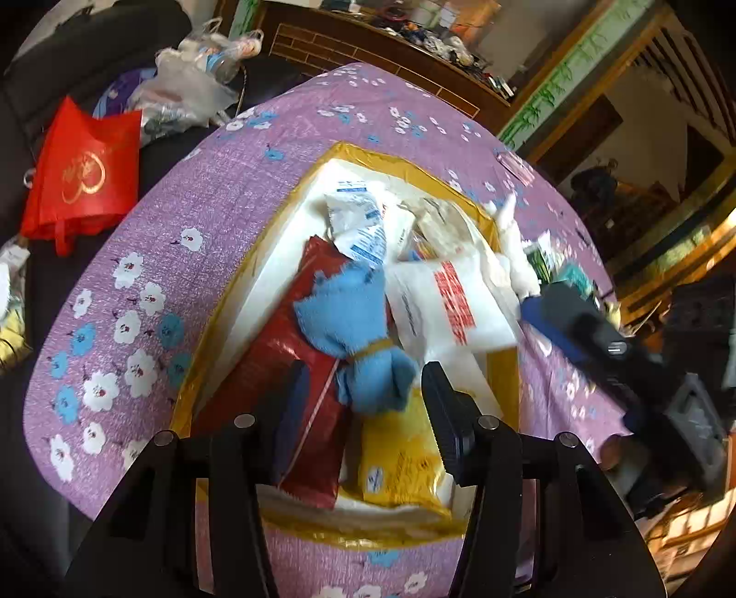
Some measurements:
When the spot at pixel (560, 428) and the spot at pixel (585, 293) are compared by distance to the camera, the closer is the spot at pixel (560, 428).
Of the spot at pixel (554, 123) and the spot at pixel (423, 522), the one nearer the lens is the spot at pixel (423, 522).
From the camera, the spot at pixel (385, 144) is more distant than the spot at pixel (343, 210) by 135 millimeters.
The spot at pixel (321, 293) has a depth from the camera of 137 millimeters.
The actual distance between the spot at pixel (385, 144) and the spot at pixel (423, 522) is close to 400 millimeters.
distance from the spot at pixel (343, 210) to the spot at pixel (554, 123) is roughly 1443 millimeters
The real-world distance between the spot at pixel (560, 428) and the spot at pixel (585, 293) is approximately 165 millimeters.
